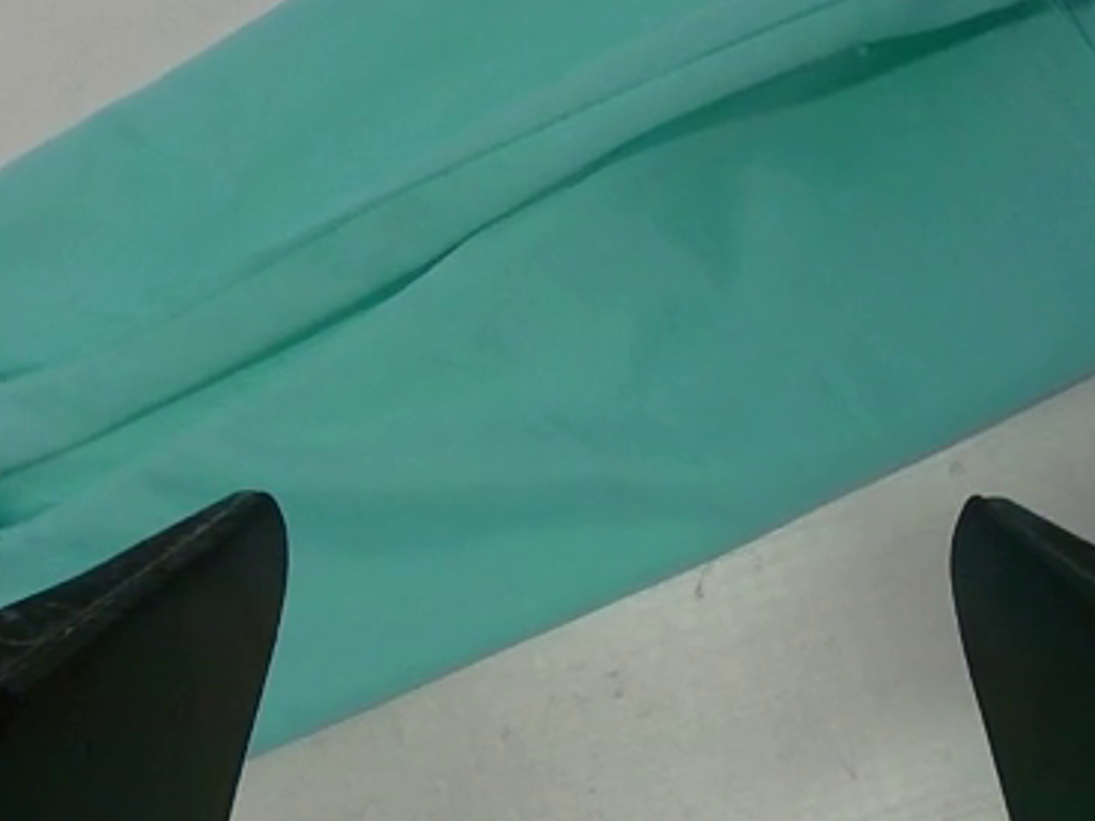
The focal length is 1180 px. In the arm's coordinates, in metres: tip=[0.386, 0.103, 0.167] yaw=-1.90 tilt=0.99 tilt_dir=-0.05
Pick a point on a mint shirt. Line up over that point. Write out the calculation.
Mint shirt: at (565, 332)
Spot straight below the gripper: (852, 472)
Offset right in the picture ~ -0.079 m
Offset up in the picture ~ 0.037 m
Picture right, in the arm's axes = (cos(yaw), sin(yaw)) = (cos(-1.90), sin(-1.90)) = (-0.323, -0.946)
Picture up, in the arm's axes = (-sin(yaw), cos(yaw)) = (0.946, -0.323)
Move = offset right * picture right + offset up * picture up = -0.079 * (-0.323, -0.946) + 0.037 * (0.946, -0.323) = (0.061, 0.063) m
Target = tip + move = (0.386, 0.103) + (0.061, 0.063) = (0.447, 0.166) m
Length of the move = sqrt(0.061**2 + 0.063**2) = 0.088 m
Lined up before the move (within 0.02 m)? 0.088 >= 0.02, so no
